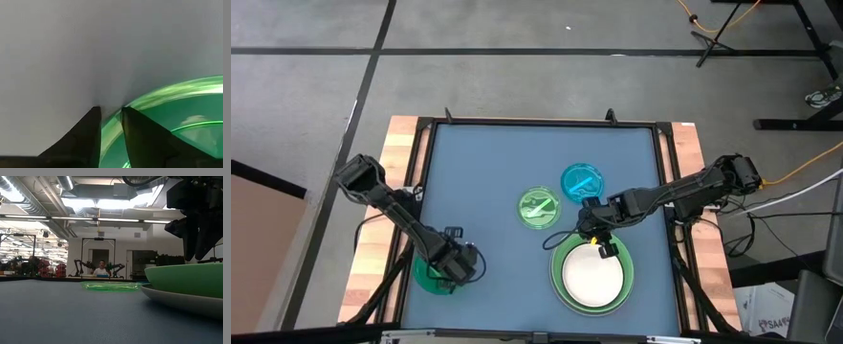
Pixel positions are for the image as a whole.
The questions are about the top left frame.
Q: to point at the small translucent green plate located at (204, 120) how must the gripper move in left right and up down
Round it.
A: Roughly 5 centimetres right and 0 centimetres down.
